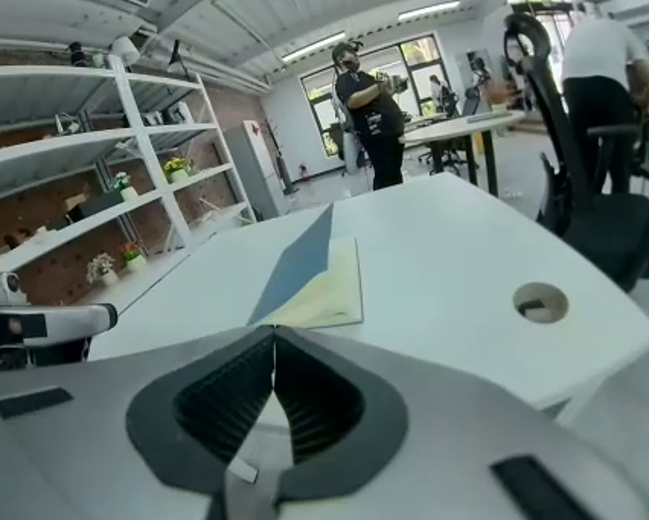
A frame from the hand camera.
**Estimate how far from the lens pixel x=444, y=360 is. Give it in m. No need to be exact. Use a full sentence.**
In camera coordinates, pixel x=444, y=360 has a depth of 0.20 m.

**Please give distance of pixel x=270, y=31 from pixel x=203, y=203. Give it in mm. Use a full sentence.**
Pixel x=270, y=31 and pixel x=203, y=203 sit about 3044 mm from each other.

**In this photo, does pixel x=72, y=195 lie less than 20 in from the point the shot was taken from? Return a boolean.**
False

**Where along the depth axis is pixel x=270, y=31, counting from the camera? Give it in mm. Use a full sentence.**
From where the picture was taken, pixel x=270, y=31 is about 2486 mm away.

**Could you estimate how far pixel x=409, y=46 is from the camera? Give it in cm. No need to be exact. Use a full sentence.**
Pixel x=409, y=46 has a depth from the camera of 382 cm.

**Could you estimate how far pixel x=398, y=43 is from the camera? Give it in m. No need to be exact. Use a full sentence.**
Along the camera's viewing axis, pixel x=398, y=43 is 3.81 m out.

